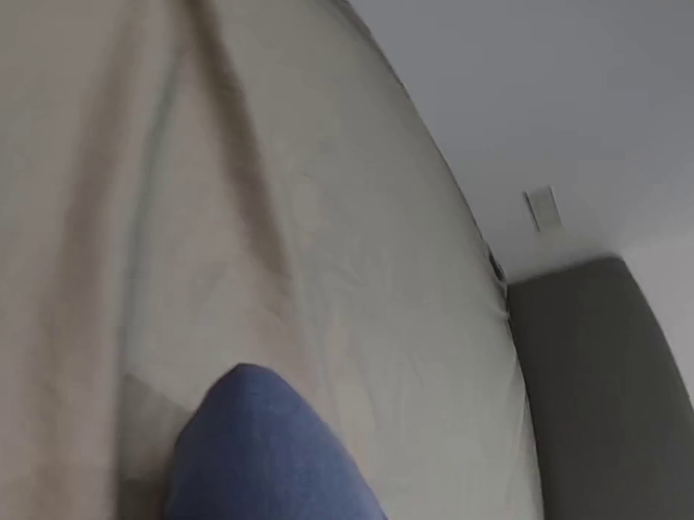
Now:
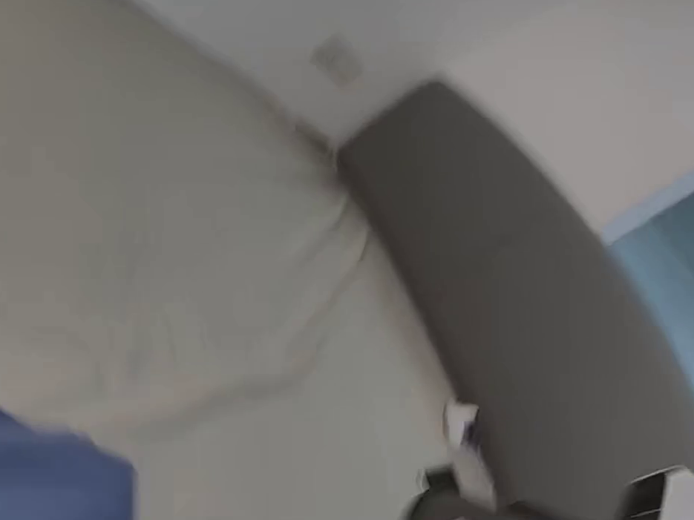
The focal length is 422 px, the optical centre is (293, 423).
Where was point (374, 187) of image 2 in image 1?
[533, 336]
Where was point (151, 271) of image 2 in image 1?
[458, 394]
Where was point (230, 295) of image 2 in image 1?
[478, 427]
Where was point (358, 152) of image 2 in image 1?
[526, 295]
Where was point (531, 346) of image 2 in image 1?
out of view
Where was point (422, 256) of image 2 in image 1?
[559, 417]
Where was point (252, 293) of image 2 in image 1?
[483, 427]
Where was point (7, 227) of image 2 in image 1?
[413, 318]
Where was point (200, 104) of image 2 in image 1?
[439, 210]
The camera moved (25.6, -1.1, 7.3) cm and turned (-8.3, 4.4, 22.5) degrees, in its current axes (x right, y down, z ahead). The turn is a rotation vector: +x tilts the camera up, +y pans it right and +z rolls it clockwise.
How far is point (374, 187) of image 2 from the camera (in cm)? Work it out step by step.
Match in image 1: (533, 336)
Lens distortion: too large to triangulate
Estimated depth ≈ 115.0 cm
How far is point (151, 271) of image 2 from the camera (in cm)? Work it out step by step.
Match in image 1: (458, 394)
Lens distortion: too large to triangulate
Estimated depth ≈ 38.7 cm
